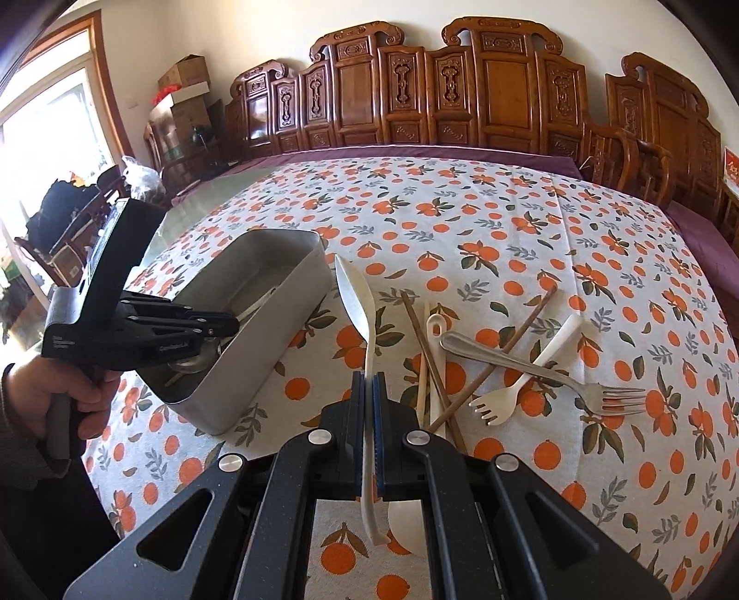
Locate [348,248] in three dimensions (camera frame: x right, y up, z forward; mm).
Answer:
(-24, 77, 340)

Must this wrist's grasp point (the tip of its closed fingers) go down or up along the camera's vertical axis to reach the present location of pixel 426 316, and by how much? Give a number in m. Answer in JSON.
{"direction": "up", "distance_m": 0.032}

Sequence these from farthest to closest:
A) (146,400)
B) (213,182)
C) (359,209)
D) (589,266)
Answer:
(213,182), (359,209), (589,266), (146,400)

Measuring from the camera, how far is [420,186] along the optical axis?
0.450 meters

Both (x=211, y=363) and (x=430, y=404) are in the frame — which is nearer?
(x=430, y=404)

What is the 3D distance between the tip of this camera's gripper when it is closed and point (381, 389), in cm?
2.4

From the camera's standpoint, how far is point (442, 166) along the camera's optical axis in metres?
0.516

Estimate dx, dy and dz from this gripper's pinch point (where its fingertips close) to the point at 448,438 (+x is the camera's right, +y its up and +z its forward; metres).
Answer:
(0.051, -0.045, 0.036)

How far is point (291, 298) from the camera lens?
0.771 ft

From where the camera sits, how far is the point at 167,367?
23.5 cm

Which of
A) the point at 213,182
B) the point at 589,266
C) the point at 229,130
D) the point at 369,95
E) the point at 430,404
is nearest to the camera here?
the point at 430,404

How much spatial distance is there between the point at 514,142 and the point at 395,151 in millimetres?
507

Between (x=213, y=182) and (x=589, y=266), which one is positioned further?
(x=213, y=182)

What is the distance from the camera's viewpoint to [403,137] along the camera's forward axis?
1115 millimetres

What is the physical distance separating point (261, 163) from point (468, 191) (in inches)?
54.27

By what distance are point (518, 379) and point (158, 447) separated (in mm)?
307

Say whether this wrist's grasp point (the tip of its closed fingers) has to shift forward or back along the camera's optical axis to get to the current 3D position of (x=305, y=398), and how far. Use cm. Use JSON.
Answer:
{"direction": "forward", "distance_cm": 7.7}

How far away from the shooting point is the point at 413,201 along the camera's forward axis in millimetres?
410

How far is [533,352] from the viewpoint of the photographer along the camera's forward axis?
199 mm

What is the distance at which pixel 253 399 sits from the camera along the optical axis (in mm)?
211

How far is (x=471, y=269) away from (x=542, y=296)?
0.079 m

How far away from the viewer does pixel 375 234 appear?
354 mm

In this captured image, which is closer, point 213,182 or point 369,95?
point 213,182

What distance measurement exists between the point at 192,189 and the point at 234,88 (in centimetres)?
81.0

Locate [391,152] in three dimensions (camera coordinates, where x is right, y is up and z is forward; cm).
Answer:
(9.7, 64.7, 102.3)

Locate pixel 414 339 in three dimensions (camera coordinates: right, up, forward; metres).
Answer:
(0.038, -0.023, 0.229)

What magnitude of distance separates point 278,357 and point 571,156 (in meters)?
1.252
